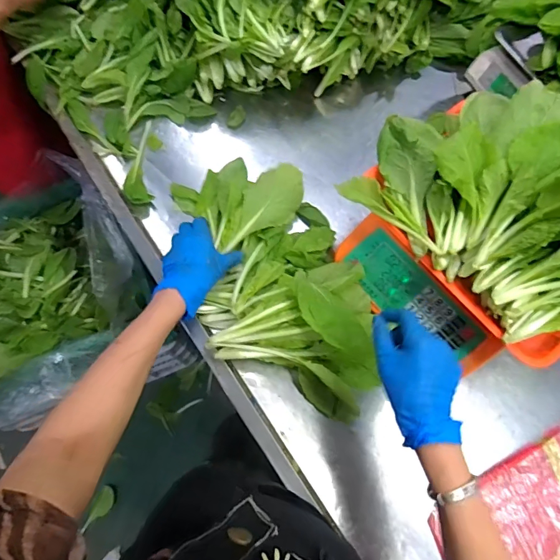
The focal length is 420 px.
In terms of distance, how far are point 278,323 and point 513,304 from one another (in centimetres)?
26.6

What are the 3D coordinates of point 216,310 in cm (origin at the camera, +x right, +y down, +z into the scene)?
(-8.7, 4.1, 57.7)

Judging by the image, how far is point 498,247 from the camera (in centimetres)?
44.8

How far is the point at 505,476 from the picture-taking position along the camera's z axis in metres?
0.523

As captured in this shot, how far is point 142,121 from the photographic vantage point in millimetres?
700

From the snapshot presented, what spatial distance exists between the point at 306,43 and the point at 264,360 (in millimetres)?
456

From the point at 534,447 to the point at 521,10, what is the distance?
610 mm

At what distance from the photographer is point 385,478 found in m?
0.533

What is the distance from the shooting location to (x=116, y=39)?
0.728 metres

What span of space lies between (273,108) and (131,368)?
53.5cm

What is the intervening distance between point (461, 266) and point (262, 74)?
0.447 m

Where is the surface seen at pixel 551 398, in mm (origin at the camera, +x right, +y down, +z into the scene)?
(370, 161, 575)

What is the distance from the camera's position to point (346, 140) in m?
0.735

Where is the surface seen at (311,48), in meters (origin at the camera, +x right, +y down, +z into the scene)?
(0.046, -0.341, 0.621)

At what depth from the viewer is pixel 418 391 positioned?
39.8 centimetres

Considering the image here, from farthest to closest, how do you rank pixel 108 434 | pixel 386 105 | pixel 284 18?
pixel 386 105 > pixel 284 18 > pixel 108 434

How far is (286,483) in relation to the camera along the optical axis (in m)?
0.503

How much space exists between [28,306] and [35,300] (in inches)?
0.76

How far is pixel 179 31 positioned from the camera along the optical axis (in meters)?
0.685

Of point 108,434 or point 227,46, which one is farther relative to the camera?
point 227,46

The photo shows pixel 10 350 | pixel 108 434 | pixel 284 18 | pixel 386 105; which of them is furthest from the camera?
pixel 10 350

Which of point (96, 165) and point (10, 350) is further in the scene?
point (10, 350)

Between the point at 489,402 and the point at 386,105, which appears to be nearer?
the point at 489,402
